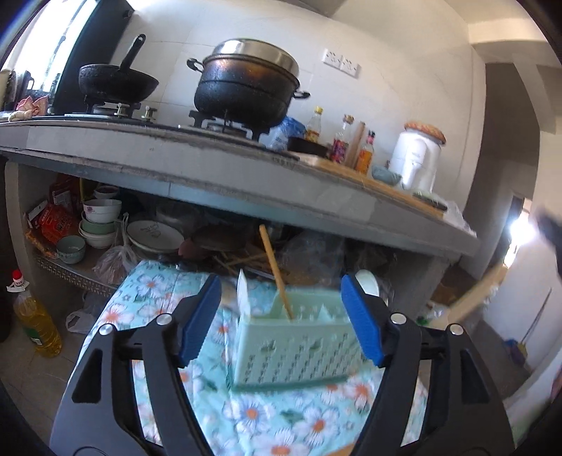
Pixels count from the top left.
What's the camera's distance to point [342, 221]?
Somewhere near 385 millimetres.
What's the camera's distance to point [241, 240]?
Somewhere near 679 millimetres.
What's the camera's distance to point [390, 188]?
Somewhere near 422 millimetres.
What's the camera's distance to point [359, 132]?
Somewhere near 877 millimetres.
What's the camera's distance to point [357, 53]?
Somewhere near 752 millimetres.
